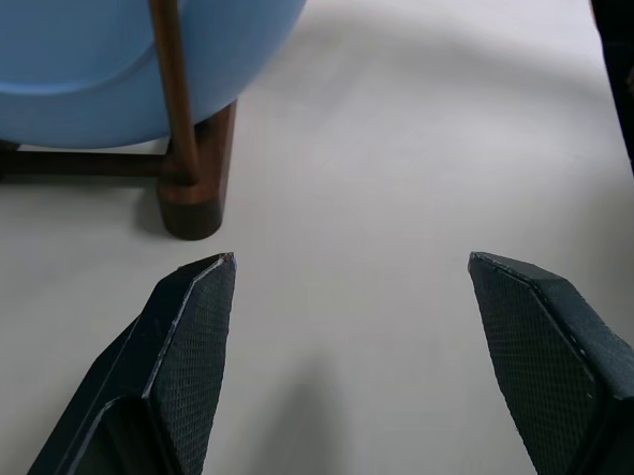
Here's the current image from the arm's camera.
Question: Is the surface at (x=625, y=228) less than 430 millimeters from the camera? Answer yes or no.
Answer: Yes.

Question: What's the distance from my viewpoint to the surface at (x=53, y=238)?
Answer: The surface at (x=53, y=238) appears at a camera distance of 155 millimeters.

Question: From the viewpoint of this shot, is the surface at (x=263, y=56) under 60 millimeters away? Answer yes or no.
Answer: No.

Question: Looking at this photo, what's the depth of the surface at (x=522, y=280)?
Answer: The depth of the surface at (x=522, y=280) is 79 millimeters.

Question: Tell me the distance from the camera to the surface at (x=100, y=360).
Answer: The camera's distance to the surface at (x=100, y=360) comes out to 64 millimeters.

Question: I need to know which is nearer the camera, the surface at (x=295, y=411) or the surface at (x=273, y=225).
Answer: Looking at the surface at (x=295, y=411) and the surface at (x=273, y=225), what sits nearer the lens is the surface at (x=295, y=411).

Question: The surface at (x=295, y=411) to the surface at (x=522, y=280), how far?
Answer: The distance of the surface at (x=295, y=411) from the surface at (x=522, y=280) is about 75 millimeters.

